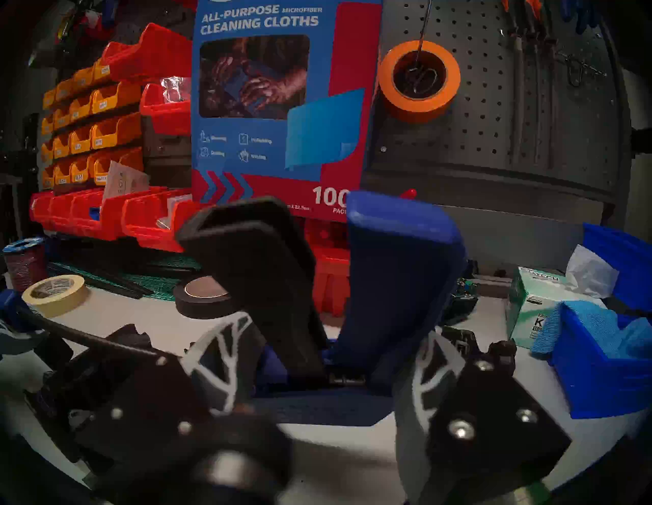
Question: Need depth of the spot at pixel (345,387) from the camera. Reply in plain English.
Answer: Estimated at 11 cm.

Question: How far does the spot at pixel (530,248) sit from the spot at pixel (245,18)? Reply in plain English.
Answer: The distance is about 48 cm.

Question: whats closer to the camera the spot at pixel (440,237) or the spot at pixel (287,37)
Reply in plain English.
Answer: The spot at pixel (440,237) is closer.

